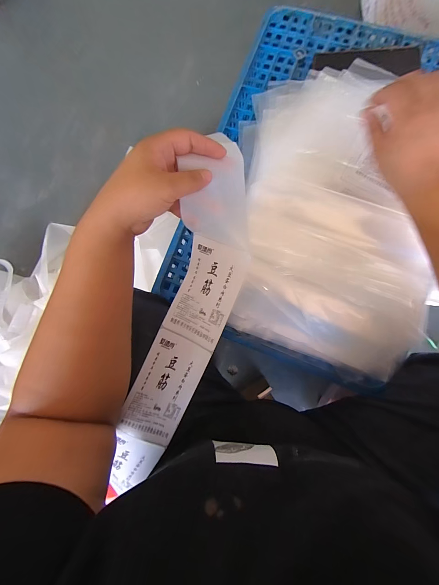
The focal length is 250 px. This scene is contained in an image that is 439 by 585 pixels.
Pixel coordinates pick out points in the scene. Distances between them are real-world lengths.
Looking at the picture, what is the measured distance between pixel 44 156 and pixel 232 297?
2.934 feet

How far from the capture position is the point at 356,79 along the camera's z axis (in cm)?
38.1

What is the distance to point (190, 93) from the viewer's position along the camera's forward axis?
800 millimetres

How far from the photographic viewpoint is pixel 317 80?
0.394m

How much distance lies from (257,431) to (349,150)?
43.5 centimetres

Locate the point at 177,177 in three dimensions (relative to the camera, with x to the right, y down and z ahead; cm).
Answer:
(-3.6, -9.9, 21.7)

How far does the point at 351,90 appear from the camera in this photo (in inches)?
15.03

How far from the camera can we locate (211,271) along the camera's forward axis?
0.310 metres

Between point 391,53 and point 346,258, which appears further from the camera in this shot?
point 391,53

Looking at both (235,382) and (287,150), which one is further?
(235,382)

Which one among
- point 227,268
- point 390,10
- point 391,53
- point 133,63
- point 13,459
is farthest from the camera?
point 133,63

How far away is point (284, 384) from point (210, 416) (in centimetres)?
37.9

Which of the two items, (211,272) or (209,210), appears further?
(211,272)

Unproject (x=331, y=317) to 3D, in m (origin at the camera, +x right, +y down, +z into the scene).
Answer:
(0.163, 0.036, 0.368)

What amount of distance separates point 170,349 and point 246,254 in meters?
0.151

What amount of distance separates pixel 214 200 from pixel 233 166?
4.1 centimetres

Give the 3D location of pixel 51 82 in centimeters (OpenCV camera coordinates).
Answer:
(-53.1, -66.1, 79.5)

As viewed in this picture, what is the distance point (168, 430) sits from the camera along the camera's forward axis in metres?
0.315

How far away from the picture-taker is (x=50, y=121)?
0.789m

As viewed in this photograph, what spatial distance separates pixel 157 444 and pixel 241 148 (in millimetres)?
458

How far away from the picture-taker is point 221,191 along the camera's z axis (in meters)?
0.257

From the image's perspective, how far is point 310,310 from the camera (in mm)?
371

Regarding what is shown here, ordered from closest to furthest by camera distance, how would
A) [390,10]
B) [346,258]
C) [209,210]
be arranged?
[209,210] < [346,258] < [390,10]
